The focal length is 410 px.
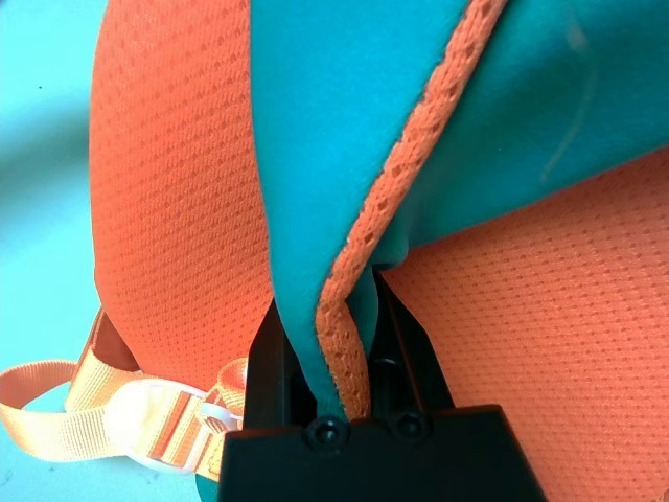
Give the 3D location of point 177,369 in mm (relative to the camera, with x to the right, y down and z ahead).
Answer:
(-48, 38, 130)

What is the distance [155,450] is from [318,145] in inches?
4.10

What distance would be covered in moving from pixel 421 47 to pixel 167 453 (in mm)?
124

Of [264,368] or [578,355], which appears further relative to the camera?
[578,355]

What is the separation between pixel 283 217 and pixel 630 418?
0.403 ft

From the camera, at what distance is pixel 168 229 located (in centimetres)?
10.8

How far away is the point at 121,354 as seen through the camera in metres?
0.13

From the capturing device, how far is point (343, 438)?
0.07 meters

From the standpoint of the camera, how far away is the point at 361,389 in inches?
3.15

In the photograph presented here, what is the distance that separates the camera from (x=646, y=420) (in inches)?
4.74

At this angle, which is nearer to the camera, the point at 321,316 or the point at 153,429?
the point at 321,316

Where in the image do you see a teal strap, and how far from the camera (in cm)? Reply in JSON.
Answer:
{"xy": [345, 157], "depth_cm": 6.6}

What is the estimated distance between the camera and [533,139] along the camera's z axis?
0.08m

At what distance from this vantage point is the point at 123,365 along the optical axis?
13.3 cm

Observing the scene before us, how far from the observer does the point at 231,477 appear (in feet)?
0.21

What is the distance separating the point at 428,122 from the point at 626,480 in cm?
13.1

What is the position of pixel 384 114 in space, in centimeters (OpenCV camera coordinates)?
(0.8, -2.1, 6.2)
